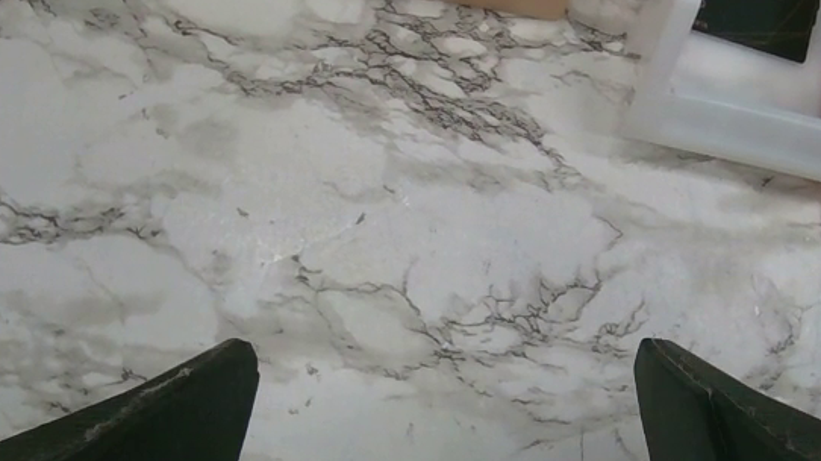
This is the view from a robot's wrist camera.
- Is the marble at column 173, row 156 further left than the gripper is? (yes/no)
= yes
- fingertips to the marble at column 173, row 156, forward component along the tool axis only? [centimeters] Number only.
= 16.0
